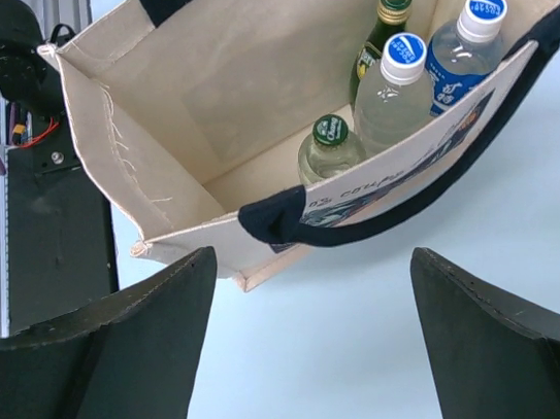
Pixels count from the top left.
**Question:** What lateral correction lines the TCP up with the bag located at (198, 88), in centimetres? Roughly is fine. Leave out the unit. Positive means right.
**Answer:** -10

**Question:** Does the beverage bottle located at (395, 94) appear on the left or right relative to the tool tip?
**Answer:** right

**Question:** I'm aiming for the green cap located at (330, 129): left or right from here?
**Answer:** right

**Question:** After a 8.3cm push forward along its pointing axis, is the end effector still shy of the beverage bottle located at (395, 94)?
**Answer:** yes

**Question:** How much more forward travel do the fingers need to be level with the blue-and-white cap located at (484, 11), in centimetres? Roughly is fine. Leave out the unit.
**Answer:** 21

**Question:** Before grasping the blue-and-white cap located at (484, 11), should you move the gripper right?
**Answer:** yes

